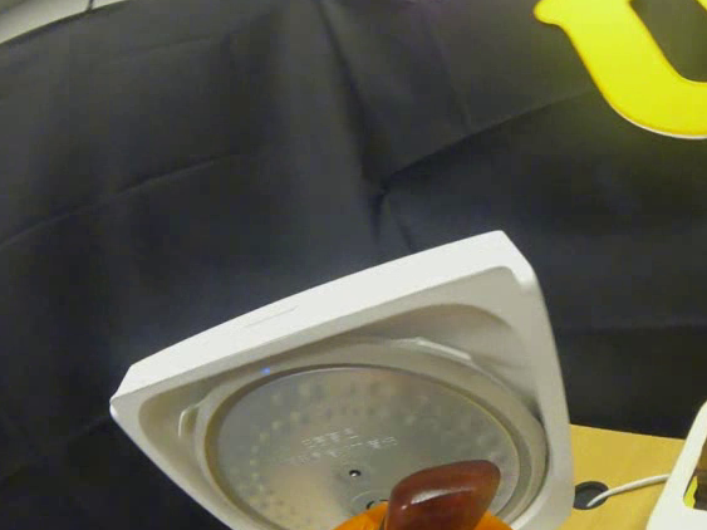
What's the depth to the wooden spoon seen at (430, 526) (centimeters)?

7.4 cm

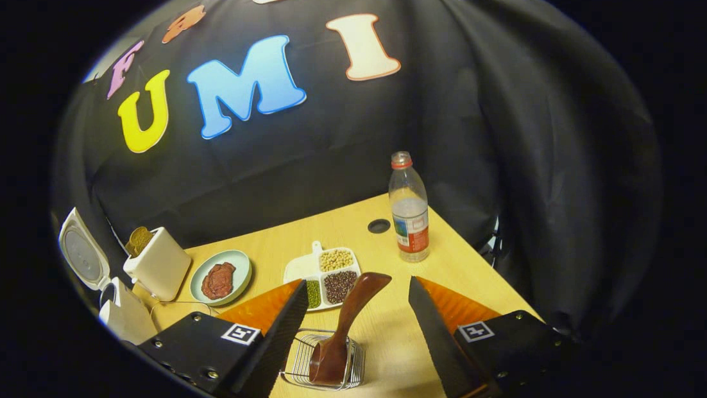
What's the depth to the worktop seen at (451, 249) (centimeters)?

33.1 cm

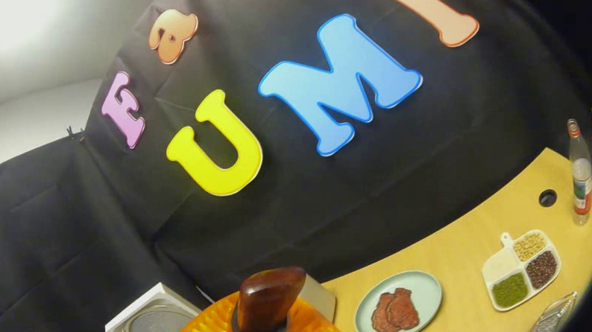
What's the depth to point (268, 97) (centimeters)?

61.2 cm

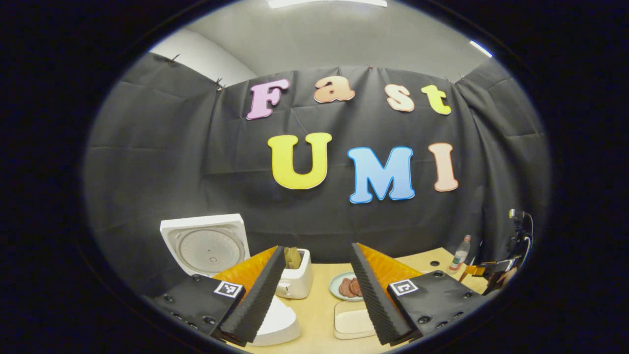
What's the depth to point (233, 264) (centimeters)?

40.6 cm

